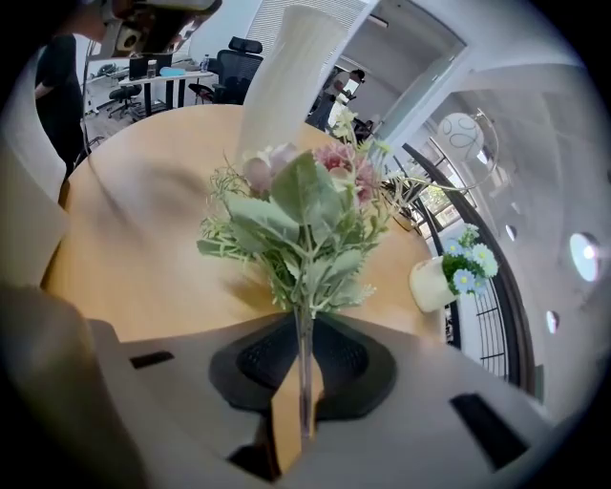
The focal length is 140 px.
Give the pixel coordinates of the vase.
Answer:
(286,76)

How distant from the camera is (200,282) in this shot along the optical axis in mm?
107

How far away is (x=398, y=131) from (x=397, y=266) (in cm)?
150.1

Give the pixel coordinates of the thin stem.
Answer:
[304,368]

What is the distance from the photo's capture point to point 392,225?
13.64 inches

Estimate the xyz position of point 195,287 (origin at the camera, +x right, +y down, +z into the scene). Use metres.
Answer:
(-0.095, 0.038, 0.102)

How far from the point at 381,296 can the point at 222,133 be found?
419 millimetres

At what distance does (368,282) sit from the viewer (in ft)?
0.685

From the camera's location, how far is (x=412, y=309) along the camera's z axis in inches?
8.64

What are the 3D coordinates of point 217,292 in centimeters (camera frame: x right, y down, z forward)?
(-7.8, 4.3, 11.0)

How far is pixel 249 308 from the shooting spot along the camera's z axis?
0.118 metres

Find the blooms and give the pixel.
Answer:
[304,205]

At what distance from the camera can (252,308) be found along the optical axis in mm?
119

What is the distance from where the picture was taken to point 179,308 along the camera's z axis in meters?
0.087

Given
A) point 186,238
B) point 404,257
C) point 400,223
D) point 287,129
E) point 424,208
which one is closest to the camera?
point 186,238

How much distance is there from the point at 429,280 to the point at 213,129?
1.697 ft

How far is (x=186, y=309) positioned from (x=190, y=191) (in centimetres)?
13.3

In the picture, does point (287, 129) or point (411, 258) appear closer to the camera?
point (287, 129)

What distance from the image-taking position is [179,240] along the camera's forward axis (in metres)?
0.112

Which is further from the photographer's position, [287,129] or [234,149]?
[234,149]
